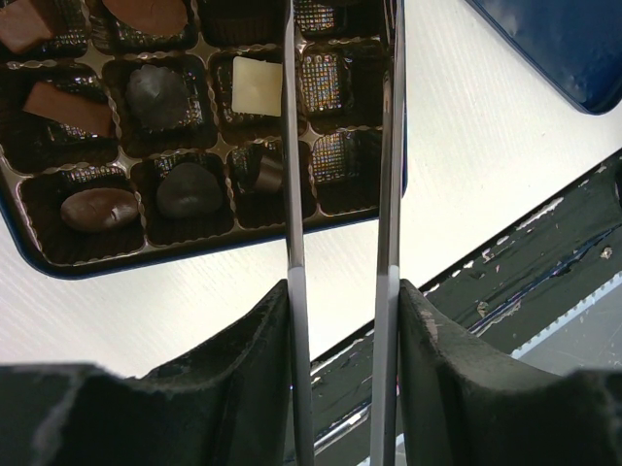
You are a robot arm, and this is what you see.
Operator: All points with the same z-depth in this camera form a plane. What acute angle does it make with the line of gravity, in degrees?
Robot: 66
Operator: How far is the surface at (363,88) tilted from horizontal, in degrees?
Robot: 75
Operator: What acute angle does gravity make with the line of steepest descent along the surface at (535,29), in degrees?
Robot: 89
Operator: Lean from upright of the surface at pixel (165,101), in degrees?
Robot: 80
